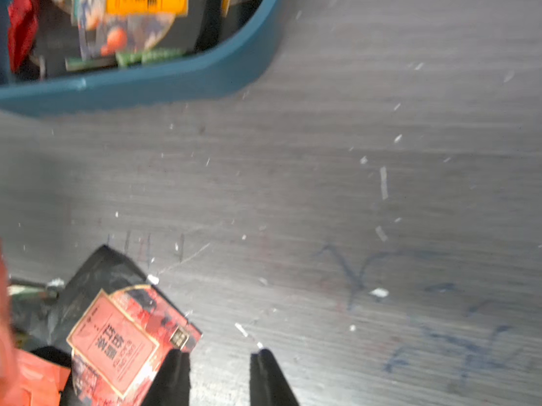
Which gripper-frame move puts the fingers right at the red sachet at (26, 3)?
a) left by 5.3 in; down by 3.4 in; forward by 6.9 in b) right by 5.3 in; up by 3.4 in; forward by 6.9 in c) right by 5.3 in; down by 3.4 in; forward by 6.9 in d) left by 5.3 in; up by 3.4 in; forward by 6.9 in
d
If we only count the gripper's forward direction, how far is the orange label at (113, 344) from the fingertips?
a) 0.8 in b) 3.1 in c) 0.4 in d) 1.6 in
b
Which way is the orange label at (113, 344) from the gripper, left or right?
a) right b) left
b
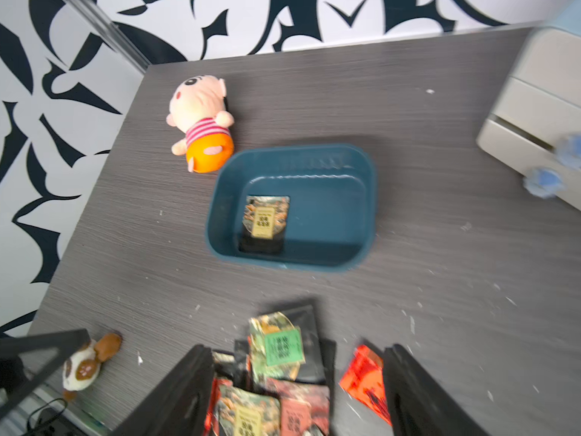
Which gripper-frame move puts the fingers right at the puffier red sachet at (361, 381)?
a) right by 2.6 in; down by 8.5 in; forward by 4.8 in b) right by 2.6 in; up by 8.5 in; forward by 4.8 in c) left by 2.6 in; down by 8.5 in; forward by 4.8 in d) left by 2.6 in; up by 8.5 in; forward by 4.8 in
a
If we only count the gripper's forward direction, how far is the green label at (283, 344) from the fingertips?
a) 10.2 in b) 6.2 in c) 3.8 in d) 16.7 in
b
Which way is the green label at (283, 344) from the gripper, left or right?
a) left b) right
a
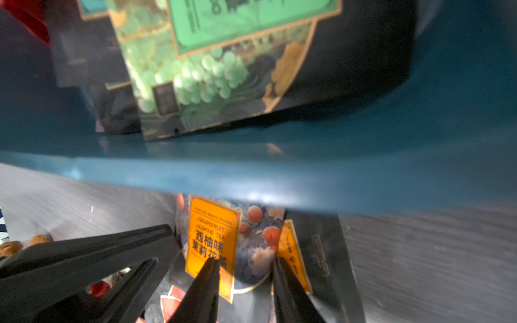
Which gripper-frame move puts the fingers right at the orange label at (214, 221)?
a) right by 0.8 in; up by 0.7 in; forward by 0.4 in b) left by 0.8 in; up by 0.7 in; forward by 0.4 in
b
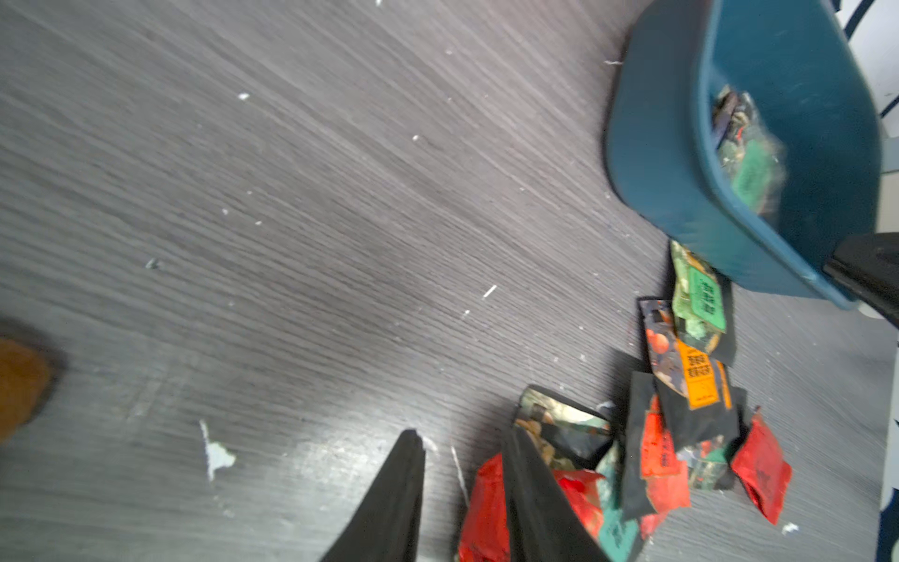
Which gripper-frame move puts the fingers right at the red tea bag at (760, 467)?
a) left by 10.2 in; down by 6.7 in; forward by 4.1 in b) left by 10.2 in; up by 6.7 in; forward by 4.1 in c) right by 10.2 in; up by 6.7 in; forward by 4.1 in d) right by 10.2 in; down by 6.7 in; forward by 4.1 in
d
